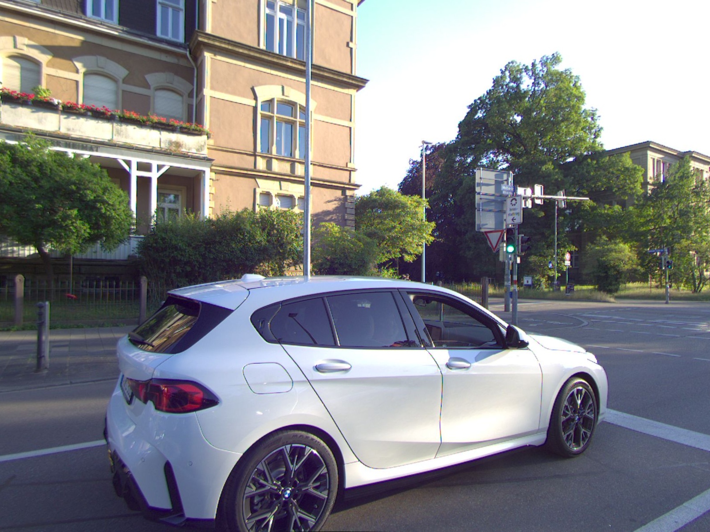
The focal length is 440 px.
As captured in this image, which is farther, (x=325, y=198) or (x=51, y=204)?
(x=325, y=198)

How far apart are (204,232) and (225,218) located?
0.79 metres

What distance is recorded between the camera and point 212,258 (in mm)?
14298

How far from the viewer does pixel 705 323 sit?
14938mm

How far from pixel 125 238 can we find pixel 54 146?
4.26m

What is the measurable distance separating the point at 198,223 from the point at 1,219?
210 inches

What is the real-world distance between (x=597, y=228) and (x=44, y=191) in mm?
48833

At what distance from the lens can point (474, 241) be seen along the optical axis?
48.3m

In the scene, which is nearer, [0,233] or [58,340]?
[58,340]

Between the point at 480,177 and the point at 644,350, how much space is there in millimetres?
13280

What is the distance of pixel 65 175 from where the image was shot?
11238 millimetres

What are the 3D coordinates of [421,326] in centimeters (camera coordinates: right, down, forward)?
(67, 60, 446)

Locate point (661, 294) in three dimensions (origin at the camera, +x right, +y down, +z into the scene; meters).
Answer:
(21.01, 1.89, 30.83)

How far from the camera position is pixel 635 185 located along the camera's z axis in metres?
46.0

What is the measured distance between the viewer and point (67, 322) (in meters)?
11.2

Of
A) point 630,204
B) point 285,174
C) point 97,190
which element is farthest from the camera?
point 630,204

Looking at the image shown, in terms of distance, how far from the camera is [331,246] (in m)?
15.7

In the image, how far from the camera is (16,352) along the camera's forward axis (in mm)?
7947

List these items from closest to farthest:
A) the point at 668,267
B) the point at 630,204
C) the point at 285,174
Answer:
the point at 285,174, the point at 668,267, the point at 630,204

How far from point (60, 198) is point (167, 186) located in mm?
7365

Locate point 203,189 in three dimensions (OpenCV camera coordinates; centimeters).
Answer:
(-601, -291, 1713)

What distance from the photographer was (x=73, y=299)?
1372 centimetres

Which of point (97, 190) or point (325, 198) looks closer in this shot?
point (97, 190)
